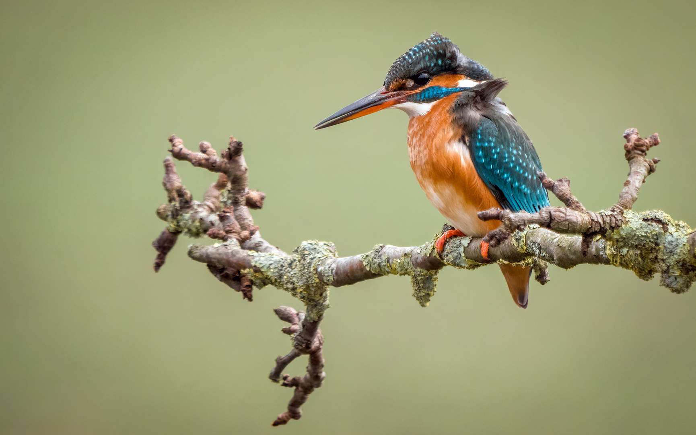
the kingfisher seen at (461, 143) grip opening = 1.9 inches
